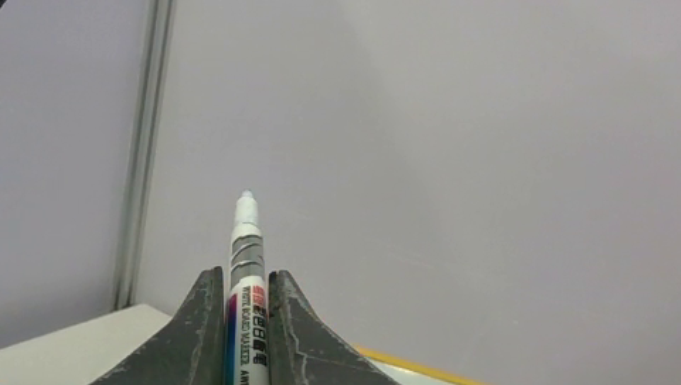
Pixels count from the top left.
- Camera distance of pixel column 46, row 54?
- About 30.7 in.
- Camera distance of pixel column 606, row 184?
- About 27.9 in.
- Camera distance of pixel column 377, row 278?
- About 32.7 in.
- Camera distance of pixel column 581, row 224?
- About 28.4 in.
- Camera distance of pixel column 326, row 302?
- About 34.2 in.
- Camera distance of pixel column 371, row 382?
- About 3.2 in.
